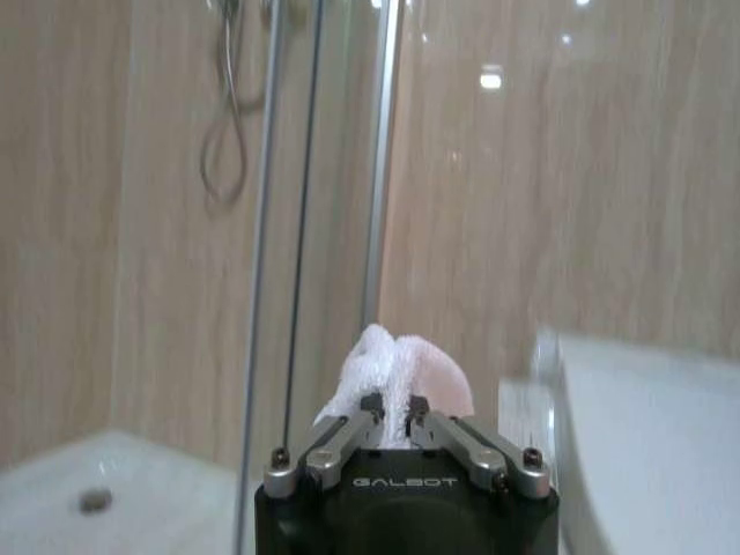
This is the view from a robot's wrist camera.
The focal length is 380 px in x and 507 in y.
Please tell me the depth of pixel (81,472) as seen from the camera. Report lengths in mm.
1020
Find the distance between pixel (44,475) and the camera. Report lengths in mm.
973
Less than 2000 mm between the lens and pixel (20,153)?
Yes.
